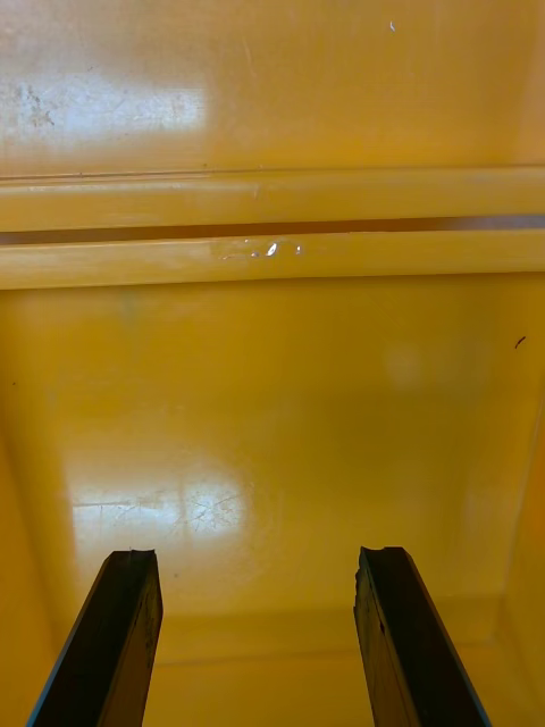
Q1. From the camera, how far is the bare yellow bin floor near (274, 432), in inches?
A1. 9.7 in

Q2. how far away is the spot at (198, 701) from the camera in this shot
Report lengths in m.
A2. 0.290 m

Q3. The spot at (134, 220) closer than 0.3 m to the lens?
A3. yep

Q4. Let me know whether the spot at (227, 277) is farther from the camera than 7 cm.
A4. yep

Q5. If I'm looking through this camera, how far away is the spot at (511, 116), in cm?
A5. 20.0 cm

